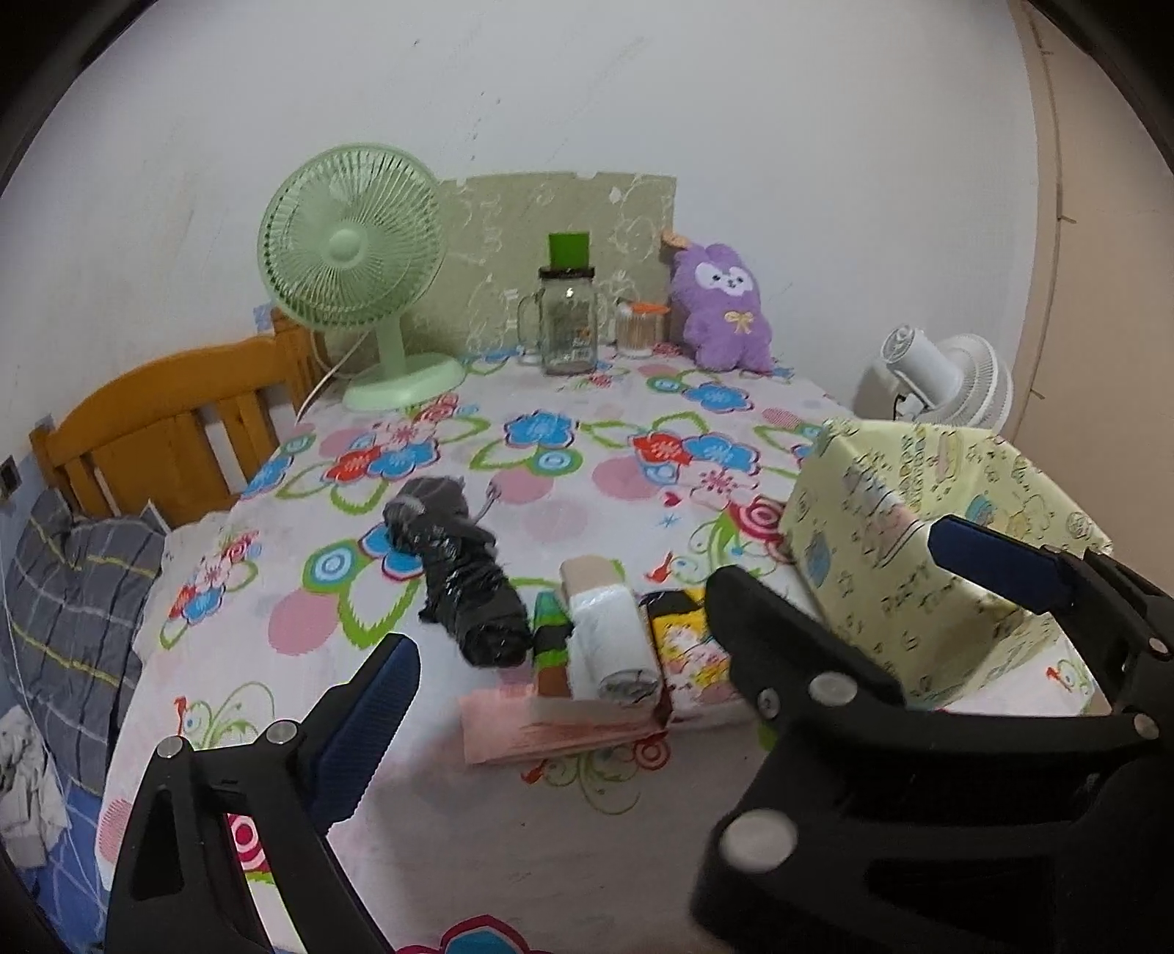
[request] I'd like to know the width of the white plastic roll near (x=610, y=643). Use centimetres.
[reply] 3.6
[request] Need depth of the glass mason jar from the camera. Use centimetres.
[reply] 52.4
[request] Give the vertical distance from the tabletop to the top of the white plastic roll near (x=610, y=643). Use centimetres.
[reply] 5.1
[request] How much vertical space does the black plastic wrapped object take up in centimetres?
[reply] 4.1
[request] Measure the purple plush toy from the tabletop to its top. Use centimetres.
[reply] 14.9
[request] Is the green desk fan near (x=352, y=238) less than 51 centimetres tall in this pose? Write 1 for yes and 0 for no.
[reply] 1
